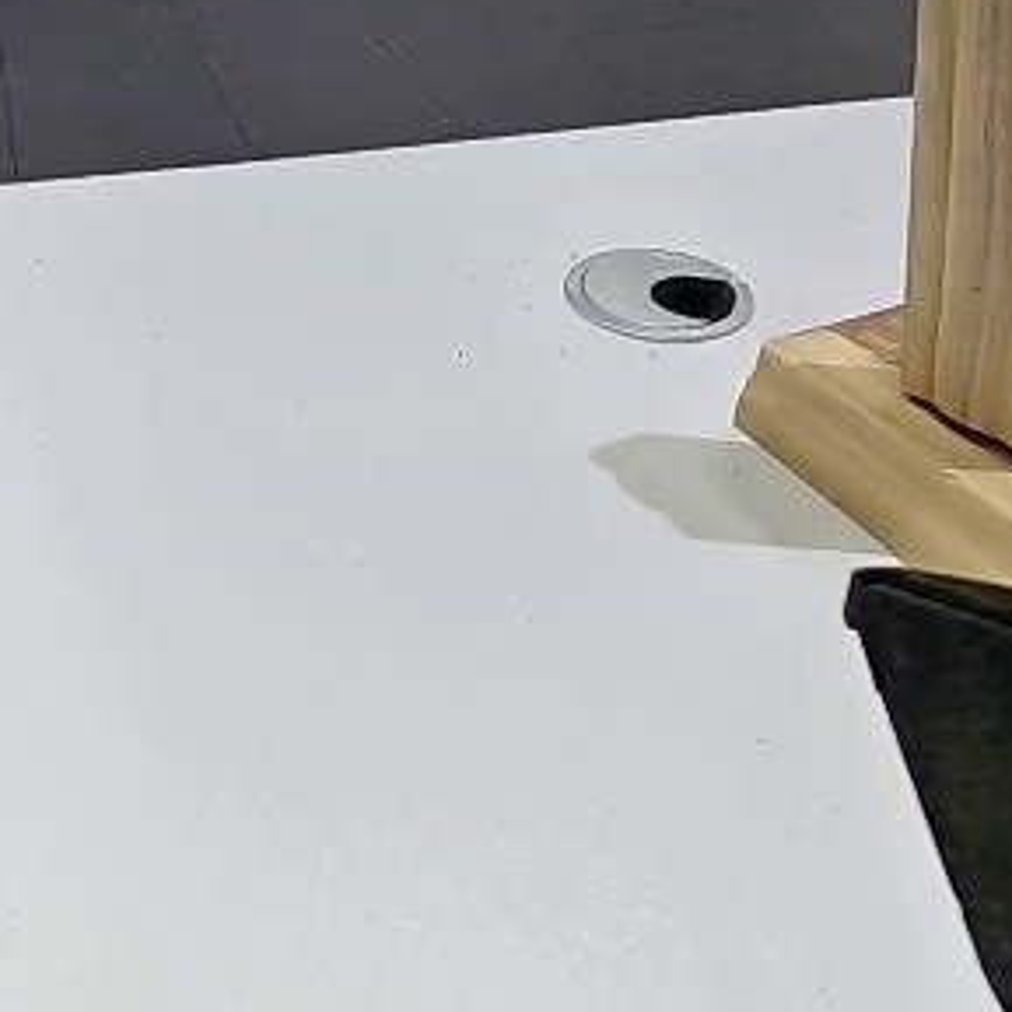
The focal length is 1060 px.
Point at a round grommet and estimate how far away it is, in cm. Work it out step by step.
Location: (635, 292)
Edge pixels: (569, 295), (751, 295)
Span in pixels = 751 - 569 = 182 px
True span ≈ 6.5 cm
Depth = focal length * true span / span in pixels = 1060 * 6.5 / 182 = 37.9 cm
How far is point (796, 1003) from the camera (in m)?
0.179
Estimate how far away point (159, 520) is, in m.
0.276
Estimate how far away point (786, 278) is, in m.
0.388
